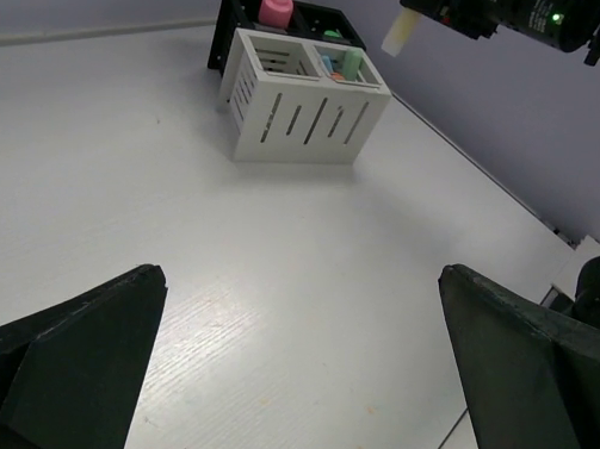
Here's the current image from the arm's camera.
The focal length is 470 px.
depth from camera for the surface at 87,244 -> ~46.0 cm.
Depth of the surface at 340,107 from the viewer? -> ~59.7 cm.
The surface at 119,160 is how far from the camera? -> ~54.4 cm.
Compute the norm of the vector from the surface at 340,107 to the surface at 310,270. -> ~21.6 cm.
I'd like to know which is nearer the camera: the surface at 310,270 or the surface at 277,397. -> The surface at 277,397.
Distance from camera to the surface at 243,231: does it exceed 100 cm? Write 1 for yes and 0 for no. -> 0
